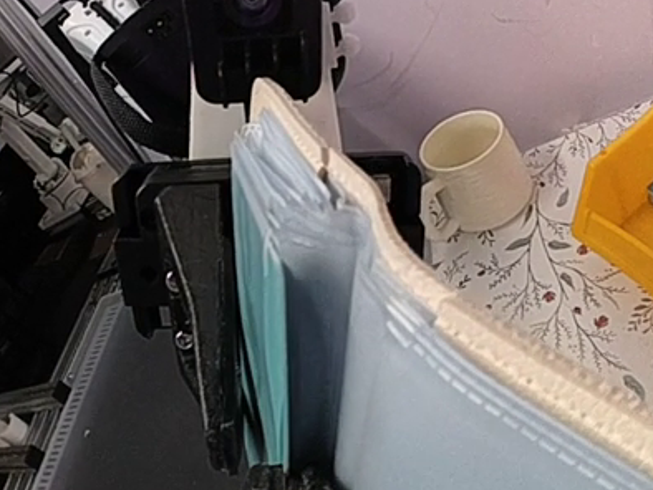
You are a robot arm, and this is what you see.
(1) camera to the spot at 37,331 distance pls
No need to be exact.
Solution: The camera is separated from the spot at 37,331 by 2.86 m.
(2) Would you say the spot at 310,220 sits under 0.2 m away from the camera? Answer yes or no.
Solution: Yes
